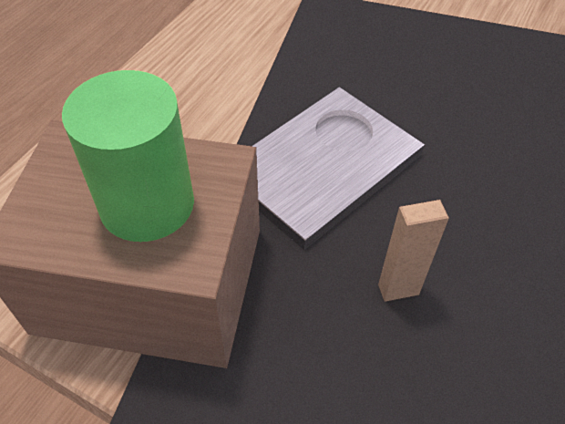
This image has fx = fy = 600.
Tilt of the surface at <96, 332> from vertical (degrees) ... 0
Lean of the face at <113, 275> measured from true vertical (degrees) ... 90
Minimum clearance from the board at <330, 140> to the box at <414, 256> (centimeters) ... 4.3
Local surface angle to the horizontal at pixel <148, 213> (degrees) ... 90
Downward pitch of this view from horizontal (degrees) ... 53
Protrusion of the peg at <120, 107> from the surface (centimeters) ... 5.7
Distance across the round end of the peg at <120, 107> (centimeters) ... 4.2
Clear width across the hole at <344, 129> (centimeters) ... 3.6
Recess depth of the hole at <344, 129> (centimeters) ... 0.5
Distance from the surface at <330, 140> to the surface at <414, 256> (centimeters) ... 11.9
